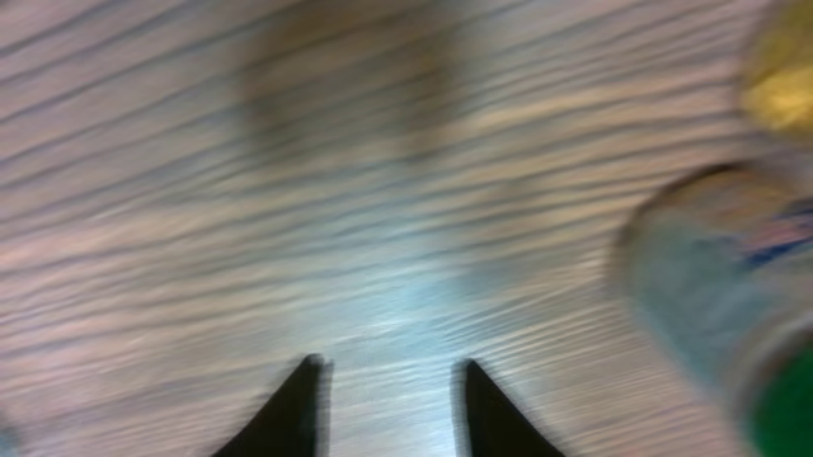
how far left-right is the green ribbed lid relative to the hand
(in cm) The side-to-side move that centers the gripper on the green ribbed lid is 9.3 cm right.
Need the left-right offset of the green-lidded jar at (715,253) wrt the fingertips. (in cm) The lateral shift required before the jaws line up with the green-lidded jar at (715,253) is 9.3 cm right.
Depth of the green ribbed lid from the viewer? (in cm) The camera is separated from the green ribbed lid by 10.0 cm.
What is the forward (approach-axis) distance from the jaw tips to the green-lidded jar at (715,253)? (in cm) Ignoring sideways offset, the green-lidded jar at (715,253) is ahead of the fingertips along the gripper's axis by 3.6 cm.
